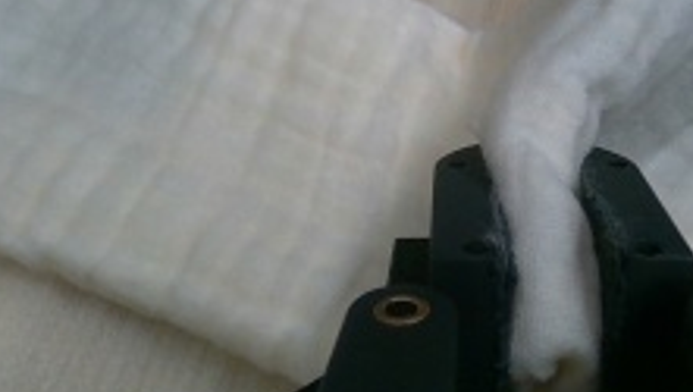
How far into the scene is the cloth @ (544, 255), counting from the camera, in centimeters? 8.7
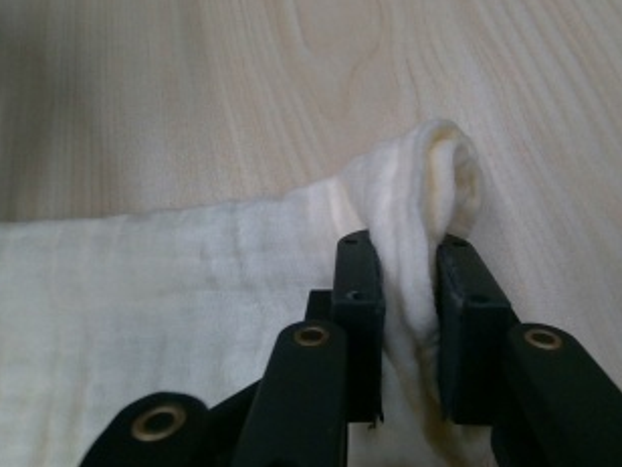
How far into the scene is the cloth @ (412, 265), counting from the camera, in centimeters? 8.5
